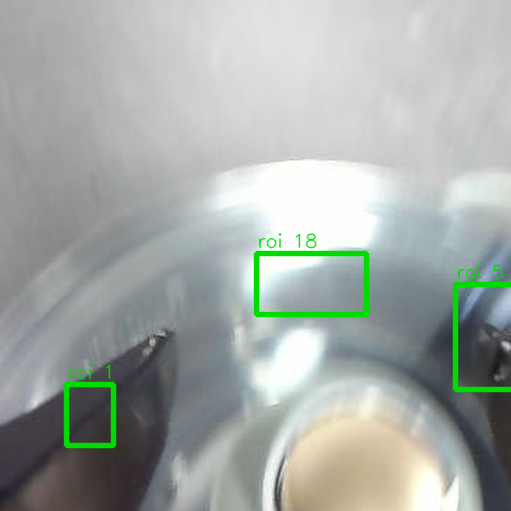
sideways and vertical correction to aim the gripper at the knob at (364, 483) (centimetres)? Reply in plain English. Needs 0.9 centimetres right and 4.3 centimetres down to point at the knob at (364, 483).
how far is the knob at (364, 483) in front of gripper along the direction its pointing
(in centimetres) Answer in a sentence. I'd say 1.0 centimetres.
